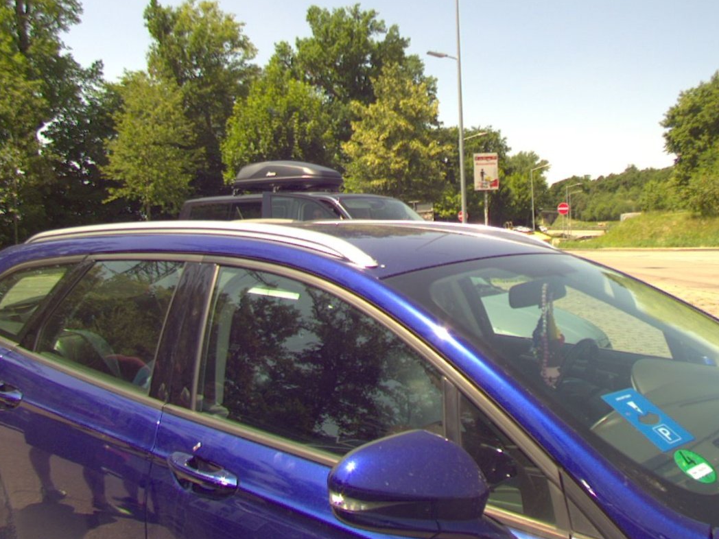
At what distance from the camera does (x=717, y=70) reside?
155ft

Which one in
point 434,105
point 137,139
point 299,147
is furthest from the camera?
point 299,147

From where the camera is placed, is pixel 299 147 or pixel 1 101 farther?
pixel 299 147

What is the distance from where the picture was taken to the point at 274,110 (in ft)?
113

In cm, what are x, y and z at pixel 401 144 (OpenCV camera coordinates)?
(144, -420, 2332)

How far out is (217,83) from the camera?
161ft

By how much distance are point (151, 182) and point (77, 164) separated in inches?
466

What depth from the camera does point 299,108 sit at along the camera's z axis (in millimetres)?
35564

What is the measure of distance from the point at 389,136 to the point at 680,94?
120 feet

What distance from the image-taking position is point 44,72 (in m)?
35.1

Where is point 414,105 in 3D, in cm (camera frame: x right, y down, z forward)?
(193, -564, 2392)

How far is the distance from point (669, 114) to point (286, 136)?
98.8 feet

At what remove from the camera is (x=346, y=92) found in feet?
229

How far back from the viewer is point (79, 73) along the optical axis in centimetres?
4222

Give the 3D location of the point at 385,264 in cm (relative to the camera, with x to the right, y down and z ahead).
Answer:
(9, -2, 248)

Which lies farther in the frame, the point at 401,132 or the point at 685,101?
the point at 685,101

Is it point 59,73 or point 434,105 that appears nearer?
point 434,105

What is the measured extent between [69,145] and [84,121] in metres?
2.16

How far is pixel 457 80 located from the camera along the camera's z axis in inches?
1055

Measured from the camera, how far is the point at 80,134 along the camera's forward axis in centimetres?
3925

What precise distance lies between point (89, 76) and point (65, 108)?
4265 millimetres

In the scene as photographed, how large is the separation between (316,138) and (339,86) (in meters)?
41.4

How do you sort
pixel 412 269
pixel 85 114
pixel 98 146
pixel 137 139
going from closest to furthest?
1. pixel 412 269
2. pixel 137 139
3. pixel 98 146
4. pixel 85 114
